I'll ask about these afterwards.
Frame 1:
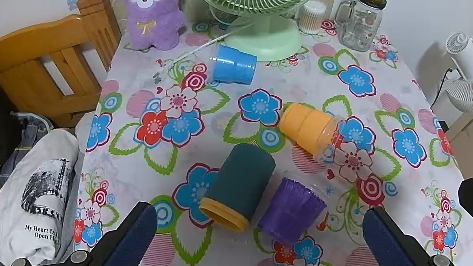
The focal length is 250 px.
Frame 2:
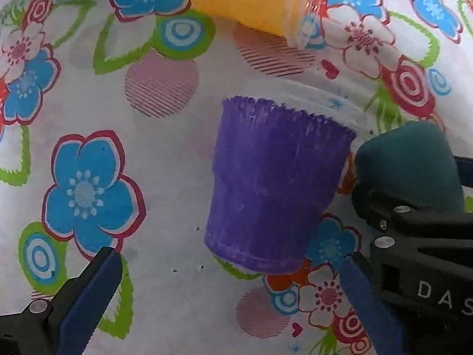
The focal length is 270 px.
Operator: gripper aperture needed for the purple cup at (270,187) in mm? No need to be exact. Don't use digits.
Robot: Fifty-six millimetres.
